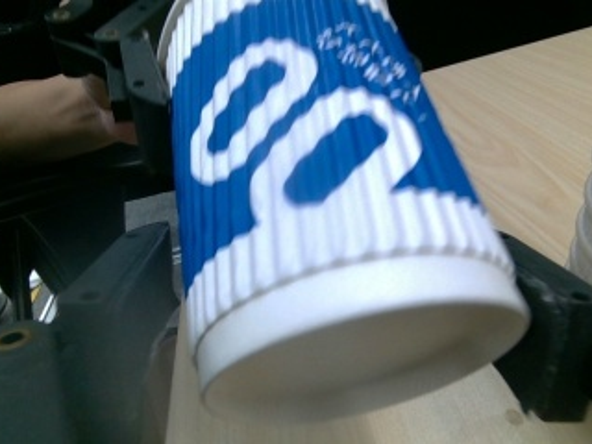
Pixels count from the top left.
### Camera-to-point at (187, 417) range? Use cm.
In camera coordinates, the point at (187, 417) has a depth of 19.1cm.

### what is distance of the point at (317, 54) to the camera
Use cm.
The point at (317, 54) appears at a camera distance of 8.6cm.

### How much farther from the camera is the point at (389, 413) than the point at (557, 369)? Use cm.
In this image, the point at (389, 413) is behind the point at (557, 369) by roughly 10.6cm.

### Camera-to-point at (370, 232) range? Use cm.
From the look of it, the point at (370, 232) is 6.1cm from the camera.

